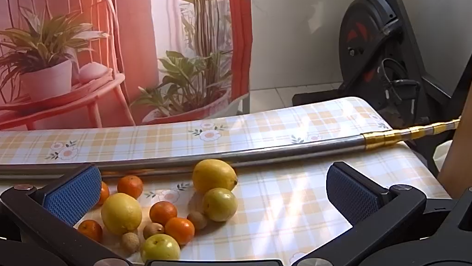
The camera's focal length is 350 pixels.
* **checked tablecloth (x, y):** column 299, row 220
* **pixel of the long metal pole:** column 276, row 155
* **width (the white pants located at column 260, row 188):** No white pants visible.
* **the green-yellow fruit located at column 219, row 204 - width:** 0.050 m.
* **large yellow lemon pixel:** column 214, row 176
